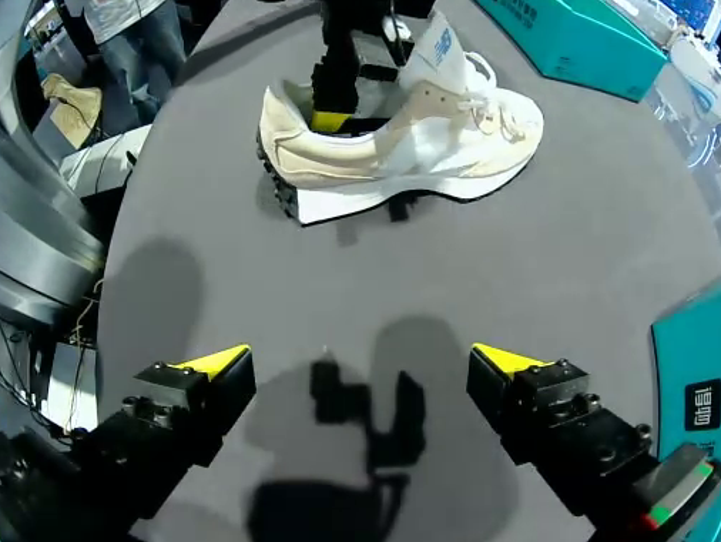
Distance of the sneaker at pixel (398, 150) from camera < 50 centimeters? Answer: yes
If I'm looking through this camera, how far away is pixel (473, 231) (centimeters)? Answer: 26.3 centimeters
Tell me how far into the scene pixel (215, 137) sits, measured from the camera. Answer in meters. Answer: 0.311 meters
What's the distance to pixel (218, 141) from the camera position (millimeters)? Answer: 307 millimeters
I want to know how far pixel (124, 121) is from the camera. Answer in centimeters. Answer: 112.6 centimeters
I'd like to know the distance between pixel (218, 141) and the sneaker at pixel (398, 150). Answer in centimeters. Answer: 23.1 centimeters
